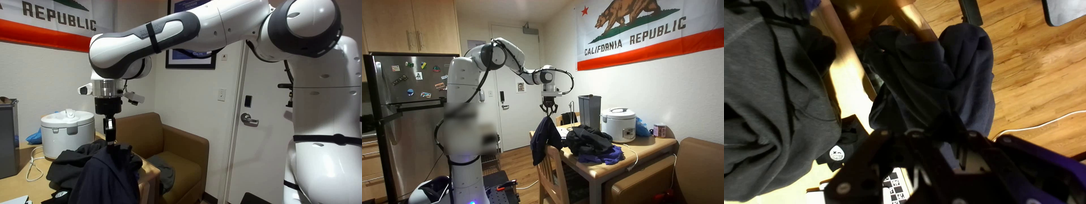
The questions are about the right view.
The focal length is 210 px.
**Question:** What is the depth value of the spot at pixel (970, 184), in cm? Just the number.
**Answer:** 8.7

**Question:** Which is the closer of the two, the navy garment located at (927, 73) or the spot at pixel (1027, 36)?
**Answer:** navy garment located at (927, 73)

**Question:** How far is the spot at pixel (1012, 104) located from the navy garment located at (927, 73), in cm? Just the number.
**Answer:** 128.3

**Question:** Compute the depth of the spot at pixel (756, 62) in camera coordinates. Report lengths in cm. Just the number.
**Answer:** 23.4

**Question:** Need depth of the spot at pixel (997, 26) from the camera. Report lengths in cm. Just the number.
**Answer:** 112.7

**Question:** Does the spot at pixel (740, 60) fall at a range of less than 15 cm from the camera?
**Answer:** No.

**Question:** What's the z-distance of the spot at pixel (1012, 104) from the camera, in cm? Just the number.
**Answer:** 128.5

